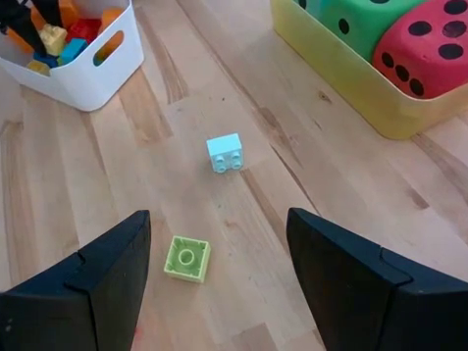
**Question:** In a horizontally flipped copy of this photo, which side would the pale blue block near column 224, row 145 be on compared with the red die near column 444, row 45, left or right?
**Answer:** right

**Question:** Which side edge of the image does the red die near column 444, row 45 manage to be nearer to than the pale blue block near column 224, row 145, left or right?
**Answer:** right

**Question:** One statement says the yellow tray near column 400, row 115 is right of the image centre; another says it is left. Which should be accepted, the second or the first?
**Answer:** the first

